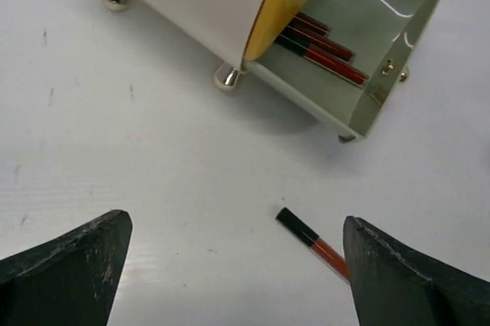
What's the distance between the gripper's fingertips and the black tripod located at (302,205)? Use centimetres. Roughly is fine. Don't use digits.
no black tripod in view
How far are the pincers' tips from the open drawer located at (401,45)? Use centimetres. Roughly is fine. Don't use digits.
twenty-nine centimetres
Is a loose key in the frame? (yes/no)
no
